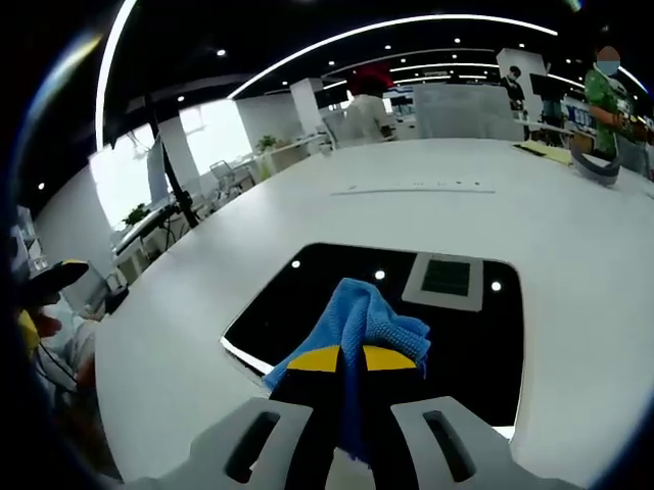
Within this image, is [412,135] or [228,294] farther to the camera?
[412,135]

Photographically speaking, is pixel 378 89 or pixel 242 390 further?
pixel 378 89

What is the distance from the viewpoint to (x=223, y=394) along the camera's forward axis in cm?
12.0

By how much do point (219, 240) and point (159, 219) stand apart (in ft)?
1.046

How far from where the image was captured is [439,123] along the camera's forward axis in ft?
2.417

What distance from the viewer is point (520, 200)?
8.95 inches

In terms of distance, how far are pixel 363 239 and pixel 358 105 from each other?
1.730m

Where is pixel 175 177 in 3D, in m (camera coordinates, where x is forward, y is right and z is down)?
(0.608, -0.628, -0.279)

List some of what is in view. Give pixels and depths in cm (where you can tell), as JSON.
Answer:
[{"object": "white bench", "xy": [573, 256]}, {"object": "blue cleaning cloth", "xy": [363, 319], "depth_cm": 12.0}, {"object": "mirror", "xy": [307, 296]}]

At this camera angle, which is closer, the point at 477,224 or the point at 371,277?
the point at 371,277

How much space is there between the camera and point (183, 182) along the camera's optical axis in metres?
3.481

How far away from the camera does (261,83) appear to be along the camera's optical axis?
3974mm

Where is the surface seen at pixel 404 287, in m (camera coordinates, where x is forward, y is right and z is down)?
(0.165, 0.051, 0.030)

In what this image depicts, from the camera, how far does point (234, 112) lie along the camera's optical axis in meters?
4.053

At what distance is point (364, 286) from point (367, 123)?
1778mm

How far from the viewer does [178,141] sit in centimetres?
318.4

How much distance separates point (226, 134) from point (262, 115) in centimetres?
122.9

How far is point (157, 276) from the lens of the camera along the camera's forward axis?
0.349m
